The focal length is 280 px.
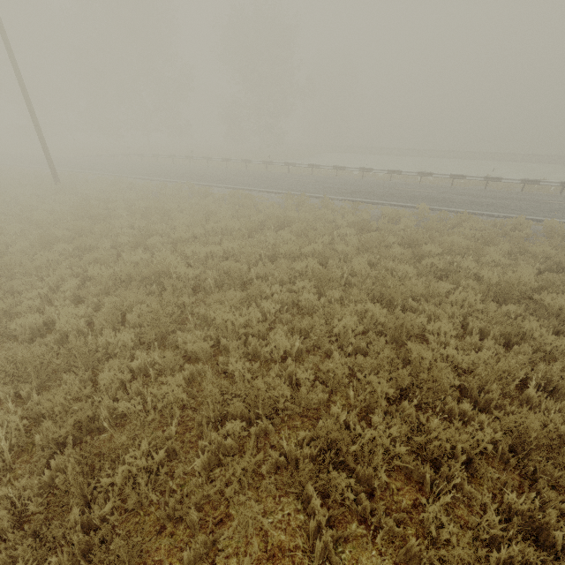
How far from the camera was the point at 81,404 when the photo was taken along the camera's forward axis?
141 inches

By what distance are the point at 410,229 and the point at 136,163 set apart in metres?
25.2

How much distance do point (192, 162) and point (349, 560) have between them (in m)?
31.6

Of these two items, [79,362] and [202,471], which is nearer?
[202,471]

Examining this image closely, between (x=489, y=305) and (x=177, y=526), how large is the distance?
667 cm

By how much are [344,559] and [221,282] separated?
5713mm

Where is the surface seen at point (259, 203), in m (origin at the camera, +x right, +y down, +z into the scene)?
(-1.12, -3.79, 13.55)

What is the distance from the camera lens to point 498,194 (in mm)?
16266

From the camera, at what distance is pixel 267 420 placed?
3988 mm

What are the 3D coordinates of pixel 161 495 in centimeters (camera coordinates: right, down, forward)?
(-136, 238, 316)

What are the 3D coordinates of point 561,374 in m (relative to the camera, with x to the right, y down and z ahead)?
(4.41, 1.46, 4.48)

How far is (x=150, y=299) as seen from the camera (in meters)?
6.01

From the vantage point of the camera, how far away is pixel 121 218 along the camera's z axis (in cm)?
1138

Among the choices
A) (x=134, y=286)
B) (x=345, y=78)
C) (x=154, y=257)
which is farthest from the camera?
(x=345, y=78)

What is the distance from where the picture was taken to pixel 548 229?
10.6m

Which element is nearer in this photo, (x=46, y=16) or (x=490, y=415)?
(x=490, y=415)

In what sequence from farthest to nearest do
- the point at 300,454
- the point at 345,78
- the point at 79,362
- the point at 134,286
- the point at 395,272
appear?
1. the point at 345,78
2. the point at 395,272
3. the point at 134,286
4. the point at 79,362
5. the point at 300,454

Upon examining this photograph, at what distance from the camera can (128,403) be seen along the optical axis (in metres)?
3.72
